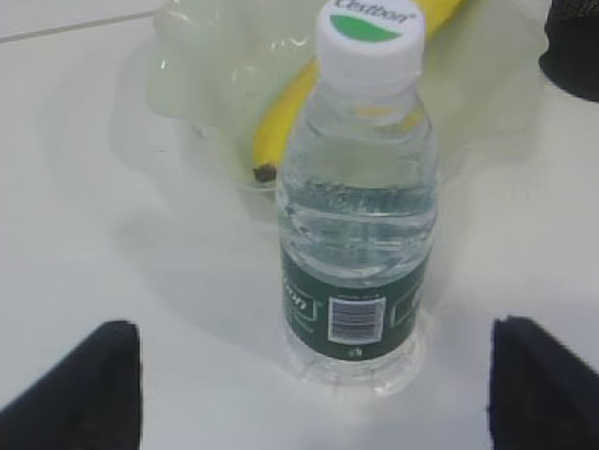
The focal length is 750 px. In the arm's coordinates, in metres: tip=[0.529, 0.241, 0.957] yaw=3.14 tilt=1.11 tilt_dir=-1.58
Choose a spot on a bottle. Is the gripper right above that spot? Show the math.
Bottle: at (358, 201)
Where the gripper would land: below the image
Gap right in the image ≈ 0.017 m
Gap up in the image ≈ 0.101 m
Image right, in the arm's axes = (cos(yaw), sin(yaw)) = (cos(3.14), sin(3.14)) = (-1.000, 0.002)
Image up, in the arm's axes = (-sin(yaw), cos(yaw)) = (-0.002, -1.000)
Move = gap right × image right + gap up × image up = 0.017 × (-1.000, 0.002) + 0.101 × (-0.002, -1.000) = (-0.017, -0.101) m
Goal = tip + move = (0.529, 0.241) + (-0.017, -0.101) = (0.512, 0.140) m
Length of the move = √((-0.017)² + (-0.101)²) = 0.102 m
Lined up (within 0.02 m)? 0.102 ≥ 0.02, so no
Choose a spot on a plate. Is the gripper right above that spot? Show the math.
Plate: at (212, 3)
Where the gripper would land: below the image
Gap right in the image ≈ -0.055 m
Gap up in the image ≈ 0.314 m
Image right, in the arm's axes = (cos(yaw), sin(yaw)) = (cos(3.14), sin(3.14)) = (-1.000, 0.002)
Image up, in the arm's axes = (-sin(yaw), cos(yaw)) = (-0.002, -1.000)
Move = gap right × image right + gap up × image up = -0.055 × (-1.000, 0.002) + 0.314 × (-0.002, -1.000) = (0.054, -0.314) m
Goal = tip + move = (0.529, 0.241) + (0.054, -0.314) = (0.583, -0.073) m
Length of the move = √(0.054² + (-0.314)²) = 0.319 m
Lined up (within 0.02 m)? 0.319 ≥ 0.02, so no
